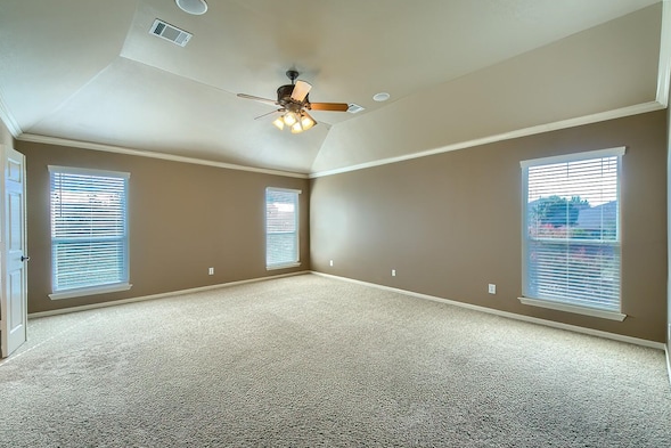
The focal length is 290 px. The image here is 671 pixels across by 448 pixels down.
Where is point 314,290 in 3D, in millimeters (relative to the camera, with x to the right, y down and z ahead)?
(-420, 1287, 5750)

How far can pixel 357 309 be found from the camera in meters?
4.57

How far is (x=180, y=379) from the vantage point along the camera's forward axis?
2.51 meters

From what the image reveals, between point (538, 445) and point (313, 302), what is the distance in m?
3.44

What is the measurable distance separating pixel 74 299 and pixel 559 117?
7167mm

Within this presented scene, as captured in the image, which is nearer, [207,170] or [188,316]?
[188,316]

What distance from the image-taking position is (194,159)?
548cm

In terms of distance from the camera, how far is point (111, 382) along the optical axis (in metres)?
2.45

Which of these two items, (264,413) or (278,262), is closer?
(264,413)

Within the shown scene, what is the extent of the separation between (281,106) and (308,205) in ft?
13.8

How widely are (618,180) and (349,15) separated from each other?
350 centimetres

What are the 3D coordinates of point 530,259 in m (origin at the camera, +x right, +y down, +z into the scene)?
(2.65, 0.48, 4.11)

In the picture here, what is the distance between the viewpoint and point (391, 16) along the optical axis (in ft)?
7.95

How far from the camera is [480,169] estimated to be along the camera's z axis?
453 centimetres

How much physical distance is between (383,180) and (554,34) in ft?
11.3

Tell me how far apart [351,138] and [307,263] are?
344 centimetres

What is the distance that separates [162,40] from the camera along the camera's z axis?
9.25ft

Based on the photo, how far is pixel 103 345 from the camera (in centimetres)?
316

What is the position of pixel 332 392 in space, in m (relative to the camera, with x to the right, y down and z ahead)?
(-0.03, 1.34, 2.35)

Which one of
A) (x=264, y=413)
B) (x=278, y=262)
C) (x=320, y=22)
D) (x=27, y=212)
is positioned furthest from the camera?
(x=278, y=262)

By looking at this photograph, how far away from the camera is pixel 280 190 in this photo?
273 inches

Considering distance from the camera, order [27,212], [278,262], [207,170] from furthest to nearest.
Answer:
[278,262]
[207,170]
[27,212]

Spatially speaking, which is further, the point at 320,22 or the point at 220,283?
the point at 220,283
